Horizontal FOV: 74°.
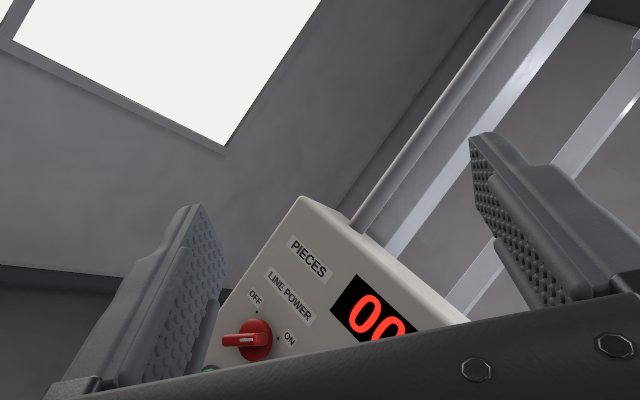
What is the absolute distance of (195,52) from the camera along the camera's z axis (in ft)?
5.749

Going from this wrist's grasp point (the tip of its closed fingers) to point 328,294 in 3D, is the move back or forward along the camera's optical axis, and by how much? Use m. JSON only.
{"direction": "forward", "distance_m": 0.158}

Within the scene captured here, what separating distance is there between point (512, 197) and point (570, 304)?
0.048 meters

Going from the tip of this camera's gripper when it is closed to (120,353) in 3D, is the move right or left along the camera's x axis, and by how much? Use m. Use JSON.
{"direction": "left", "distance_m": 0.052}

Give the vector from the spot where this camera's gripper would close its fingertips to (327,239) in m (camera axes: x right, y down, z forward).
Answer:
(-0.001, 0.029, 0.171)

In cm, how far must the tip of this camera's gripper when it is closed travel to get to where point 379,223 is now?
23.4

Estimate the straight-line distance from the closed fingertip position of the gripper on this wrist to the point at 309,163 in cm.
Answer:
250.1

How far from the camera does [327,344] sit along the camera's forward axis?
0.991 feet

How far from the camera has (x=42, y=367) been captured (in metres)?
1.537

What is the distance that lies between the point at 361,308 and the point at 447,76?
9.571ft

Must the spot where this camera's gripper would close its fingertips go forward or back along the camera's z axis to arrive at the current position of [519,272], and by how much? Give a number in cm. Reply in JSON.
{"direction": "back", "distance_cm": 4.0}

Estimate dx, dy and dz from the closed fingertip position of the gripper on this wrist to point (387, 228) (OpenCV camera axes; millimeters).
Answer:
(53, 24, 223)

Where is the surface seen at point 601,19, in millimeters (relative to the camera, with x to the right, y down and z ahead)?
(1666, -1068, 2498)

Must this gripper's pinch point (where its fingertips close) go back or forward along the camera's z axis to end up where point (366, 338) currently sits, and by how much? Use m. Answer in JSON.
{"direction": "forward", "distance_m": 0.135}

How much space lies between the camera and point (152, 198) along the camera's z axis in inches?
79.42

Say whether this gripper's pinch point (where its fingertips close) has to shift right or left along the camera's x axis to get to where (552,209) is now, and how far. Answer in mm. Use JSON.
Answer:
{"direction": "right", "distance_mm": 46}

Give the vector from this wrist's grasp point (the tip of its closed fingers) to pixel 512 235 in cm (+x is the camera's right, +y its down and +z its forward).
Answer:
(4.6, 0.8, -3.7)

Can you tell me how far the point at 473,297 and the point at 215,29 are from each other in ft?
4.968

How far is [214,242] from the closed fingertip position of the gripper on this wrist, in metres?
0.048

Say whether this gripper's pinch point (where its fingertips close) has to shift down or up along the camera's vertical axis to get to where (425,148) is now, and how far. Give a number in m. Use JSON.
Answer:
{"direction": "up", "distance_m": 0.044}
